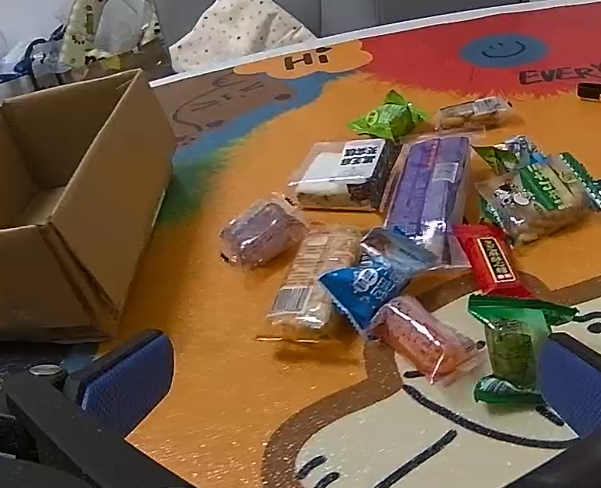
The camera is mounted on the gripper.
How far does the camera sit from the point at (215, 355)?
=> I'd say 338 millimetres.
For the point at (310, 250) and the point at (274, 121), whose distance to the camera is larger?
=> The point at (274, 121), by depth.
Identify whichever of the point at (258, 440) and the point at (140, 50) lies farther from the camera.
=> It's the point at (140, 50).
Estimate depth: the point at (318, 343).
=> 321 millimetres.
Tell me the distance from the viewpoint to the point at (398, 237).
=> I'd estimate 328 millimetres.
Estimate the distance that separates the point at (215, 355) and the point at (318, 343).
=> Straight line: 63 millimetres.
